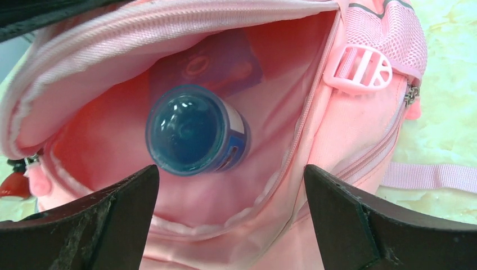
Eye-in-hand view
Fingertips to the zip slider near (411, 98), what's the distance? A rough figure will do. approx. 7 in
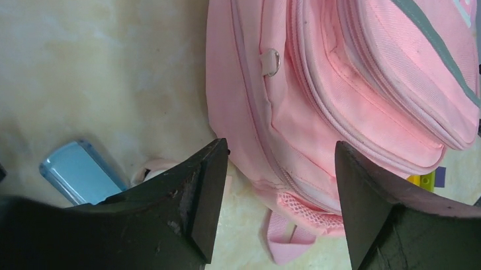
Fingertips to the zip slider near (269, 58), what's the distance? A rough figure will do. approx. 2 in
